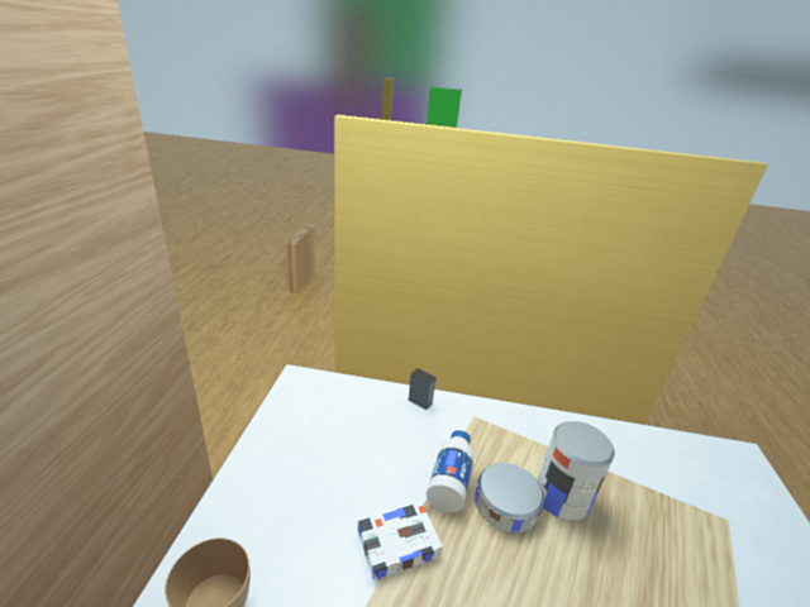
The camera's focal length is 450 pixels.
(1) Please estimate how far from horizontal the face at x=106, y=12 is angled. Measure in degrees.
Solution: 90
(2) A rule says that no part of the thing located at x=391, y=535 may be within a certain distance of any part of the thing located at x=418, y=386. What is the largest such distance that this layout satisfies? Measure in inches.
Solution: 7.3
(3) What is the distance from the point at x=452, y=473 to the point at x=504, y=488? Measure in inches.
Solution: 2.7
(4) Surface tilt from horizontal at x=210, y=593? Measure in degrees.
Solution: 0
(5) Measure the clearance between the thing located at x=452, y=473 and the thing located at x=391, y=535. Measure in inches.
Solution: 0.4
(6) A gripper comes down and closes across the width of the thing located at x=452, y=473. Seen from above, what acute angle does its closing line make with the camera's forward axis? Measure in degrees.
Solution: 73
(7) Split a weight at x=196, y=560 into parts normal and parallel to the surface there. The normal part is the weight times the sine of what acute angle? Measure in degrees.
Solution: 8
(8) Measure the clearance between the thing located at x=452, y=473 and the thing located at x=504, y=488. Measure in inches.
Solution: 0.4
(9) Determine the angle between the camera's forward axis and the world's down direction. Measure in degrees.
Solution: 60
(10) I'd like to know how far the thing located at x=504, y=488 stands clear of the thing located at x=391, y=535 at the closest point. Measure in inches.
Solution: 2.8
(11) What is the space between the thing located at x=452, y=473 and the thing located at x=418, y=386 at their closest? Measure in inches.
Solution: 3.2
